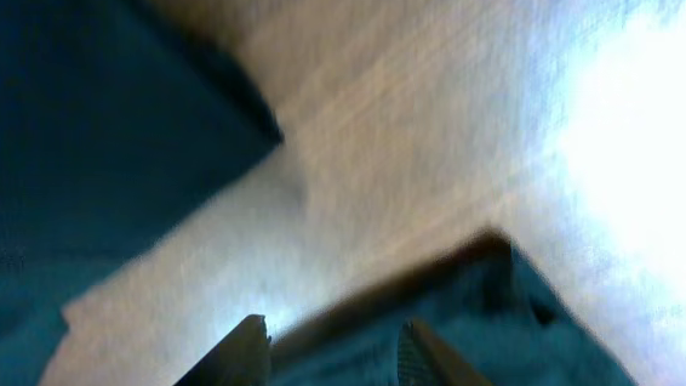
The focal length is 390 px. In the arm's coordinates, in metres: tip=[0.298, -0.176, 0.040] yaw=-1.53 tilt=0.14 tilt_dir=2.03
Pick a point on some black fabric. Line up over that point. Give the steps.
Black fabric: pixel (110, 119)
Spot straight below the gripper: (350, 227)
Gap right in the image ≈ -0.080 m
Gap up in the image ≈ 0.036 m
Image right, in the arm's axes = (cos(yaw), sin(yaw)) = (cos(-1.53), sin(-1.53)) = (0.041, -0.999)
Image up, in the arm's axes = (-sin(yaw), cos(yaw)) = (0.999, 0.041)
Move = gap right × image right + gap up × image up = -0.080 × (0.041, -0.999) + 0.036 × (0.999, 0.041) = (0.033, 0.081) m
Target = tip + move = (0.298, -0.176) + (0.033, 0.081) = (0.331, -0.095) m
Length of the move = √(0.033² + 0.081²) = 0.087 m
Lined up before the move (within 0.02 m)? 0.087 ≥ 0.02, so no
